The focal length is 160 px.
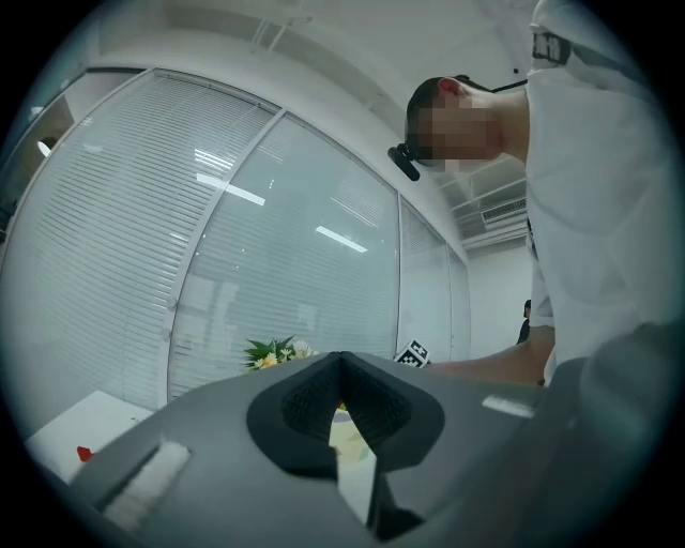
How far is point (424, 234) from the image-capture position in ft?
4.708

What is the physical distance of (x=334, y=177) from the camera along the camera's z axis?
2.810ft

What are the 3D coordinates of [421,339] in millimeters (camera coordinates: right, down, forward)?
(583, 499, 1081)

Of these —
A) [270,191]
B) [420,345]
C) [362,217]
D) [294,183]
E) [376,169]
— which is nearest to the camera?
[420,345]

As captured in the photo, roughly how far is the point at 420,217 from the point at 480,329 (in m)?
2.060

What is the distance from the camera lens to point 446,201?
2.314 meters

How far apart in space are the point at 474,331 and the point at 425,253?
1.849 metres

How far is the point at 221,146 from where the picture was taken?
0.489m

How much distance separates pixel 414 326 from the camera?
105.2 cm

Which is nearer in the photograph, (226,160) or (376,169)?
(226,160)

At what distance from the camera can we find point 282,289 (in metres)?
0.589

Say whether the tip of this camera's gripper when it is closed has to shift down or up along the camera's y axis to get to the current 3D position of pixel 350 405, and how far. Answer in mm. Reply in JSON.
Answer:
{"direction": "down", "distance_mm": 37}

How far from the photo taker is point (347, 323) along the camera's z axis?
73.6 centimetres

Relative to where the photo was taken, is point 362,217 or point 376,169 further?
point 376,169

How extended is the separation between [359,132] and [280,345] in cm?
160.5

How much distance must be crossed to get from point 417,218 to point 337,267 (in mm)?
1111

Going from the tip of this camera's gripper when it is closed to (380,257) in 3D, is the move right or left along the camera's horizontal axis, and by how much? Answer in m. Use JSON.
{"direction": "right", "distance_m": 0.221}

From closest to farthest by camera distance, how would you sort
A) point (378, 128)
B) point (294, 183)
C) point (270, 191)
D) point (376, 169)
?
1. point (270, 191)
2. point (294, 183)
3. point (376, 169)
4. point (378, 128)

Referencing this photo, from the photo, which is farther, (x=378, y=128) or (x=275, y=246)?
(x=378, y=128)

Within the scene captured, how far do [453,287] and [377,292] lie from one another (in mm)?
1421

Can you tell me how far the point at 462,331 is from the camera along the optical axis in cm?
178.4

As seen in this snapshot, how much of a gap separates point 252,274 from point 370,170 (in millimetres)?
1104

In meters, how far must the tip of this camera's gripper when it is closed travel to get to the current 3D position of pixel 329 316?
0.597

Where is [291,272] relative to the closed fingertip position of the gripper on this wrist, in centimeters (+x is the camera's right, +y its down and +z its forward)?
(-20.9, -5.5, 51.3)

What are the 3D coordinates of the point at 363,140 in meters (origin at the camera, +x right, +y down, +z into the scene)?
(0.174, -1.109, 1.127)

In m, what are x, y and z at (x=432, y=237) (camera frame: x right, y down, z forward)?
(0.963, -0.382, 1.572)

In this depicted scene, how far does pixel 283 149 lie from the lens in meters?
0.680
